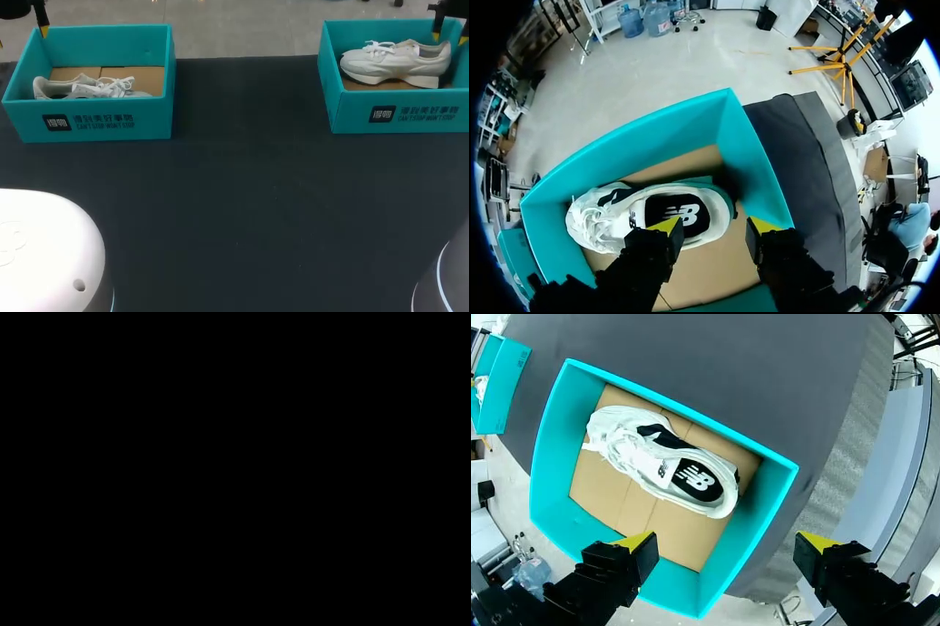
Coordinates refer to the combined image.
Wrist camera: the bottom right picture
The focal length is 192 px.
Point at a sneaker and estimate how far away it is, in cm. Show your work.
Position in the image: (666, 467)
Edges: (644, 489), (678, 437)
Size in pixels = sqrt((678 - 644)^2 + (489 - 437)^2) = 62 px
Actual size ≈ 8.8 cm
Distance from the camera = focal length * actual size / size in pixels = 192 * 8.8 / 62 = 27.3 cm
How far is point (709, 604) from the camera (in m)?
0.24
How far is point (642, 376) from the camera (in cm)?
32.3
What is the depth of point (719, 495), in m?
0.30
